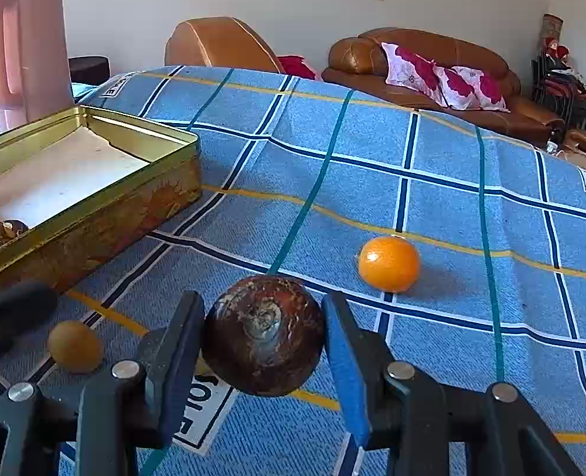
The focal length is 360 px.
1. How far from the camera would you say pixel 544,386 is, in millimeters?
168 mm
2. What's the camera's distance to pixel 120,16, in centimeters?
187 cm
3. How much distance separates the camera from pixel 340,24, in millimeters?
2416 mm
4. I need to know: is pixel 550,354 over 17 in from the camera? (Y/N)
N
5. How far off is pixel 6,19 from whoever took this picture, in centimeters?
25 cm
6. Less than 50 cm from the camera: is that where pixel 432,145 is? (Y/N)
Y
